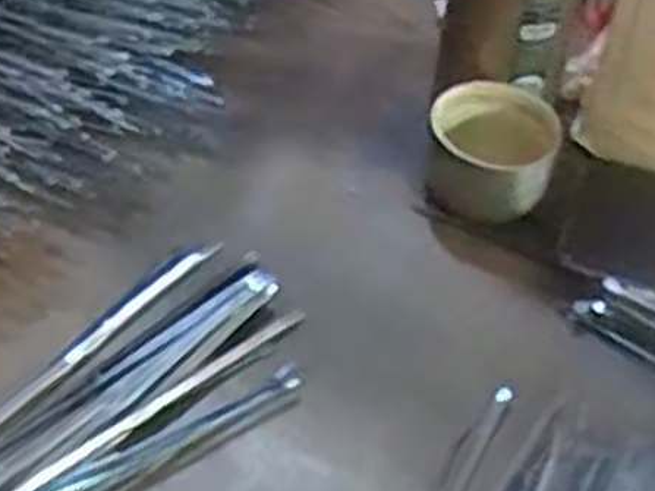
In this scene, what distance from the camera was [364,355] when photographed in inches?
20.78

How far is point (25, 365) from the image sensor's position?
1.666 ft

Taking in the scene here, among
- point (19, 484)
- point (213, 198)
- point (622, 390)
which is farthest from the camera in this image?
point (213, 198)

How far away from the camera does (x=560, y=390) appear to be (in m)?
0.52

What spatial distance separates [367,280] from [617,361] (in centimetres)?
12.0

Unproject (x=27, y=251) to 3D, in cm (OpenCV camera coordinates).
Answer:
(-13.8, 0.3, 53.7)

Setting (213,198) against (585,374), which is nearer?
(585,374)

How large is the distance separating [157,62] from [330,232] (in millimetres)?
129

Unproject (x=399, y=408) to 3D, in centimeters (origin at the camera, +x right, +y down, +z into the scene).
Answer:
(3.1, 7.0, 51.1)

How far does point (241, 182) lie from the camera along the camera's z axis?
585 mm

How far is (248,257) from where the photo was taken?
55.4cm

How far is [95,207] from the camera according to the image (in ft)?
1.91

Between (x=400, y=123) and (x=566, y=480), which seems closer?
(x=566, y=480)

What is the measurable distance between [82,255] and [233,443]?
0.12m

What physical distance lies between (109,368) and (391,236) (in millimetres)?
154

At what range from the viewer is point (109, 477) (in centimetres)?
47.5

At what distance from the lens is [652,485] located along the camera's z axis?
0.47 metres

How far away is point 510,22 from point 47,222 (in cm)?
24.4

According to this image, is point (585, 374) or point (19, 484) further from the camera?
point (585, 374)

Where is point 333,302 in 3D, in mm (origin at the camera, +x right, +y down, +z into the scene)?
(3, 26, 545)

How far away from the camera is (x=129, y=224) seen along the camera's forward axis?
576mm

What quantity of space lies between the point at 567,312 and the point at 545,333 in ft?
0.06

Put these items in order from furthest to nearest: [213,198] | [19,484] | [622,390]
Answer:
[213,198] > [622,390] > [19,484]
